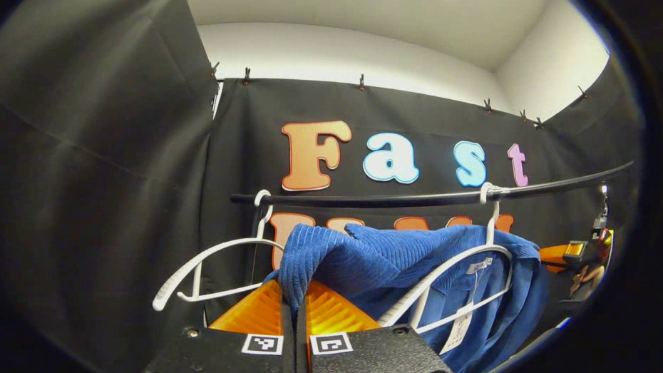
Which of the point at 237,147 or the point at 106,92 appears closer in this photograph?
the point at 106,92

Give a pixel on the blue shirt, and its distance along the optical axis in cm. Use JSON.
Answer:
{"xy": [410, 259], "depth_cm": 14.9}

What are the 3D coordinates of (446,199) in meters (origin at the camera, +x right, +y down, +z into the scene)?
(0.145, 0.021, 0.261)

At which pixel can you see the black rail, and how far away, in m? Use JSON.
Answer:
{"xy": [433, 198], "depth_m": 0.268}

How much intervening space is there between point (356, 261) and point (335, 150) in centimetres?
72.5

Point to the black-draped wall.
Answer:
(90,175)

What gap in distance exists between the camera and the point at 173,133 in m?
0.554

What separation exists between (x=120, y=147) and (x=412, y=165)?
92.6cm

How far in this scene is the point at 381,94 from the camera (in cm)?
96.0

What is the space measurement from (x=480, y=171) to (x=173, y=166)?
46.25 inches

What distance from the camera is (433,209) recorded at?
0.807 metres

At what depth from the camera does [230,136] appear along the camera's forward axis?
0.801 m

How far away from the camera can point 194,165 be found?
0.677 meters

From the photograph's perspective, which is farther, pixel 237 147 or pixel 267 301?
pixel 237 147

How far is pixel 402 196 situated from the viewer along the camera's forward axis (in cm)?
28.0

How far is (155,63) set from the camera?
356 mm

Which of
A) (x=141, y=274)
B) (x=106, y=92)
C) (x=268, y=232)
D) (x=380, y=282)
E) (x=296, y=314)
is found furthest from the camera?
(x=268, y=232)

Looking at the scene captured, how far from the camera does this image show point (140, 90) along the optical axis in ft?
1.093

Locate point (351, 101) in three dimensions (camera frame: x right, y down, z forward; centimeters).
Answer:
(9.5, -41.1, 92.1)

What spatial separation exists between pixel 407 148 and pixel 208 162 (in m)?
0.774
